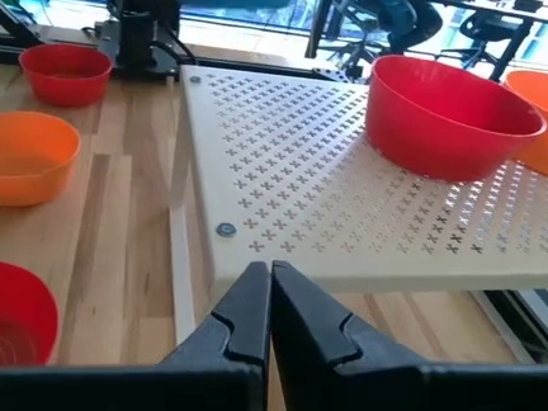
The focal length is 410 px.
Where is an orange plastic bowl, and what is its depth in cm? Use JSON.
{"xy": [13, 149], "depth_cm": 43.8}
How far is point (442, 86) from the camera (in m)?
0.32
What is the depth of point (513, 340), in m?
0.38
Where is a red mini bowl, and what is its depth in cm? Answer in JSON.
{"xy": [449, 123], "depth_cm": 23.5}
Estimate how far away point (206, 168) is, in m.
0.24
